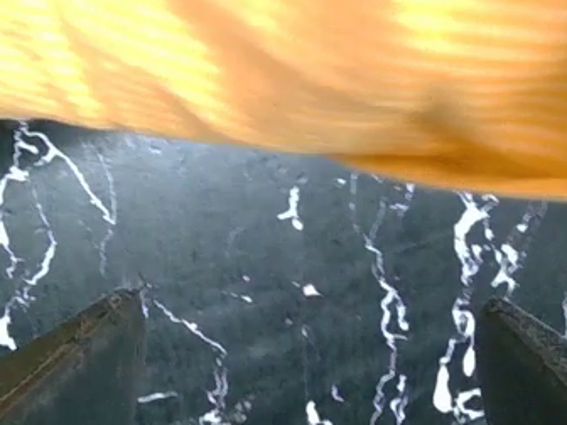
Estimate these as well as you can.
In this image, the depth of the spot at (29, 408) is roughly 9.2 centimeters.
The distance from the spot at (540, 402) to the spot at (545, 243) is 23.1 centimeters.
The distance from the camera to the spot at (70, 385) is 10.7 centimeters.
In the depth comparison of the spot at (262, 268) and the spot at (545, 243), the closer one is the spot at (262, 268).
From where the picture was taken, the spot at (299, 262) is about 26.7 centimeters away.
